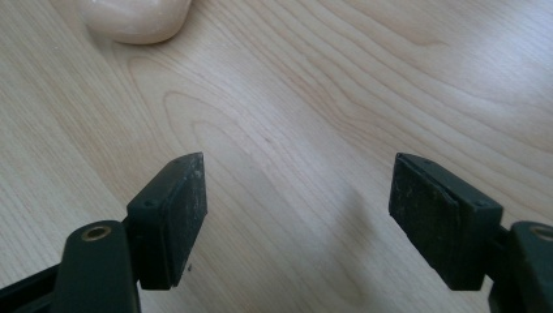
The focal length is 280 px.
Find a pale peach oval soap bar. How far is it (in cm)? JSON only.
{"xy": [141, 22], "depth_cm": 13.1}
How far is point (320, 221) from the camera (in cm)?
11.8
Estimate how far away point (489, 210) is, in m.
0.06
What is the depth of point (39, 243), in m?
0.11
